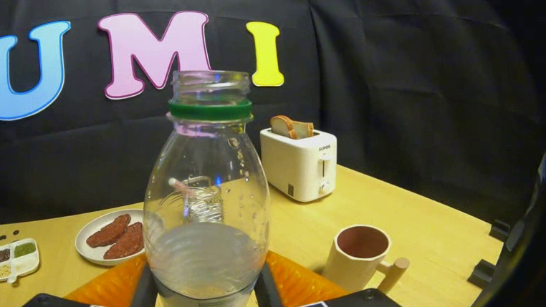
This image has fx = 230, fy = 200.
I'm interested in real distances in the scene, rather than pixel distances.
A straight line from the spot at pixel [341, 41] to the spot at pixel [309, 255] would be 1.100 m long.
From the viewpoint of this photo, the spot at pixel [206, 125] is 0.083 m away.
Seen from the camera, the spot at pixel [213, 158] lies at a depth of 0.084 m.
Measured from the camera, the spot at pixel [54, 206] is 0.420 m away.
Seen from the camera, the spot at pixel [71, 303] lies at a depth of 0.046 m.
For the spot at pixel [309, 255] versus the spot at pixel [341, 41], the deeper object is the spot at pixel [341, 41].
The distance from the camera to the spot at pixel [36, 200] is 0.381 m.
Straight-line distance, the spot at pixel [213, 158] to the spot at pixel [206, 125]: 0.014 m.
